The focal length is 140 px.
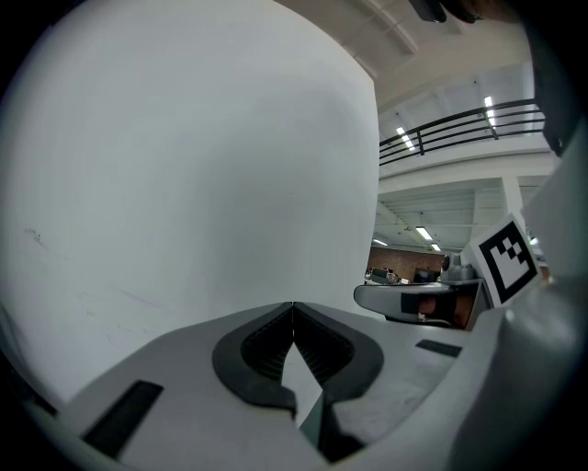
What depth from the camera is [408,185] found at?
1737mm

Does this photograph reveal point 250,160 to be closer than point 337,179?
Yes

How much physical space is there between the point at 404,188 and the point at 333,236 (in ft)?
7.818

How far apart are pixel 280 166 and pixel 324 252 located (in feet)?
0.617

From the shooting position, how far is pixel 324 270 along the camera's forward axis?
0.937ft

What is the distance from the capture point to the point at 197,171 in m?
0.168

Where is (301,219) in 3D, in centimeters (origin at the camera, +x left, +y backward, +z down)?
(-1.8, -25.1, -2.7)

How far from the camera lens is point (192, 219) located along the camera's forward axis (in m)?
0.172

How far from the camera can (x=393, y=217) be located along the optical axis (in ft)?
11.735

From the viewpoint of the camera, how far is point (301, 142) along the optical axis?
24.0 cm

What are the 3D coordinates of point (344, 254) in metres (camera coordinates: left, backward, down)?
(-0.122, -0.310, 0.047)

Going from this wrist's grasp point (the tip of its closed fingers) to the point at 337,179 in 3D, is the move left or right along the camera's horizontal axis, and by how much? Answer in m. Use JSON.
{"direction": "right", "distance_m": 0.094}

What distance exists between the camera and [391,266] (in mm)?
5164

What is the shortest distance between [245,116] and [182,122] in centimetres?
10.5

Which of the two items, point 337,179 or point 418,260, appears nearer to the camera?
point 337,179

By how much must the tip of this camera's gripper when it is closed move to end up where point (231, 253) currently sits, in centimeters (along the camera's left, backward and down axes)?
(10.0, -9.0, -2.4)

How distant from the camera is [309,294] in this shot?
0.272m

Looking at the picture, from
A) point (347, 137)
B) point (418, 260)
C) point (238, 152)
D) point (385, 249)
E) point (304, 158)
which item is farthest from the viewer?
point (385, 249)

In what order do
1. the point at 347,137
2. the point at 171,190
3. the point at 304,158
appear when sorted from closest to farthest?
the point at 171,190 < the point at 304,158 < the point at 347,137

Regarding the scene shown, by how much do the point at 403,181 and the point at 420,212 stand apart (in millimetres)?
2054

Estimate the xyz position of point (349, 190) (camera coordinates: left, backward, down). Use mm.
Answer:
(-137, -306, -103)

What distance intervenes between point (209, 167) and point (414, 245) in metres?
6.524

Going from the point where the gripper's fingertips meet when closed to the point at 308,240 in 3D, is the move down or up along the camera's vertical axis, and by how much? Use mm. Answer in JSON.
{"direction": "up", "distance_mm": 41}

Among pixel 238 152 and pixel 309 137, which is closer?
pixel 238 152

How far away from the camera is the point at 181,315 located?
0.168 m

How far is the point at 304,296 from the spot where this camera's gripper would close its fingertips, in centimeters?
17.5

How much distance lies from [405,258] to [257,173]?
675.7cm
